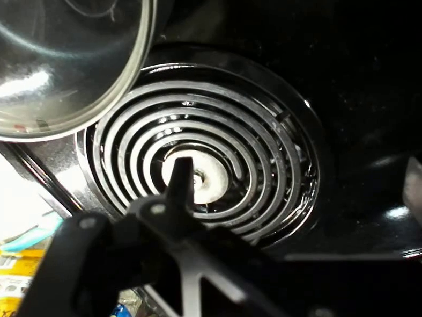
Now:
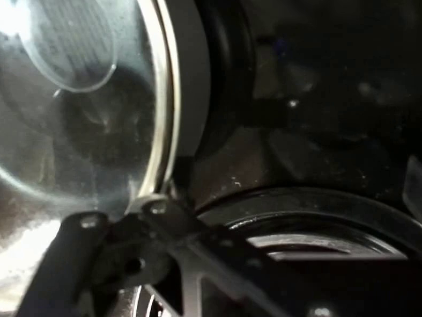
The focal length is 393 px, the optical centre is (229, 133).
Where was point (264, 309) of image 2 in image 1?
on the gripper
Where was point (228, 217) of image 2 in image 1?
[156, 62]
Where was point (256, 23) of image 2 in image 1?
out of view
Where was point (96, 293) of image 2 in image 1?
on the gripper
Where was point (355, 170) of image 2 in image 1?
[257, 42]
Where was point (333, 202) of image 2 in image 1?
[237, 64]
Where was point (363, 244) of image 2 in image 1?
[252, 97]
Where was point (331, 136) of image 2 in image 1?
[243, 12]
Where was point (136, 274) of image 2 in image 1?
on the gripper
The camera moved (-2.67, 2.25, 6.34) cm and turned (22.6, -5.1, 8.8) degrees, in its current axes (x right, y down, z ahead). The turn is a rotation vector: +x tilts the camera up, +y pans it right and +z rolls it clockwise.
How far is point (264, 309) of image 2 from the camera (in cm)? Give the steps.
Same point in image 1: it moves with the camera, so can't triangulate
Depth by eye: about 7.4 cm
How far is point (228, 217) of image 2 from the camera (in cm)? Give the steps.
Same point in image 1: (156, 62)
Lens distortion: small
Without the rotation = (156, 62) rotated by (-22.6, 5.1, -8.8) degrees = (193, 228)
Shift in x = 193 - 228 = -35 px
Pixels from centre = 193 - 229 = -36 px
Depth = (focal length * move right - pixels from centre * move ahead) / shift = (393 * (-2.67) - (-36) * 6.34) / (-35) = (-1049.31 - (-228.24)) / (-35) = -821.07 / (-35) = 23.5 cm
